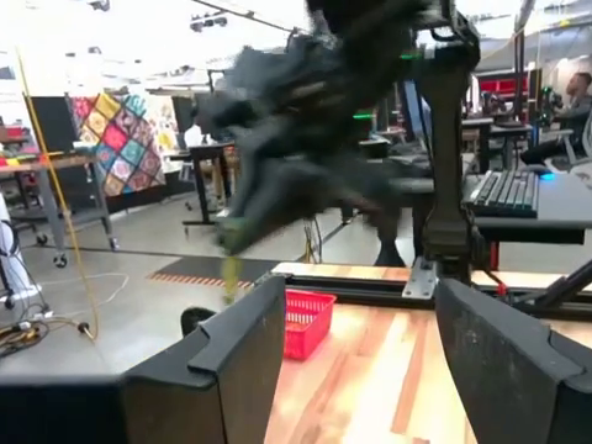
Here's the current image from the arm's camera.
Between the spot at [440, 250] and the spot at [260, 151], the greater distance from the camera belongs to the spot at [440, 250].
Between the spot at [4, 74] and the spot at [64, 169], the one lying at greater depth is the spot at [4, 74].
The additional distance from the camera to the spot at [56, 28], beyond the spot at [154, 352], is 2.8 m.
